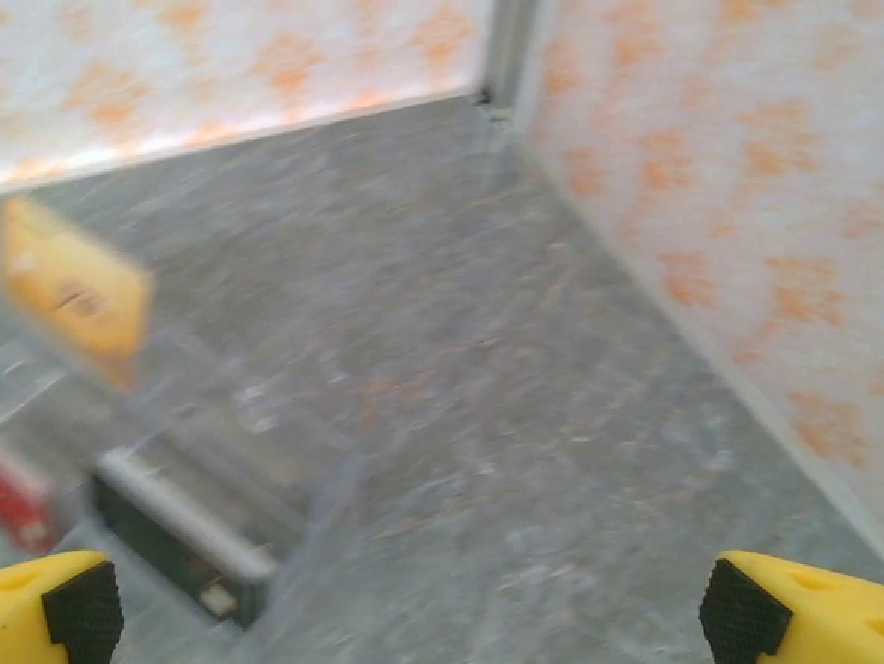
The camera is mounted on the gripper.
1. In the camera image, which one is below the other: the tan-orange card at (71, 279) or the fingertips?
the fingertips
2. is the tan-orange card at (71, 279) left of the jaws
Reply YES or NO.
YES
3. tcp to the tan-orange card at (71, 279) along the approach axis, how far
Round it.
about 17 centimetres
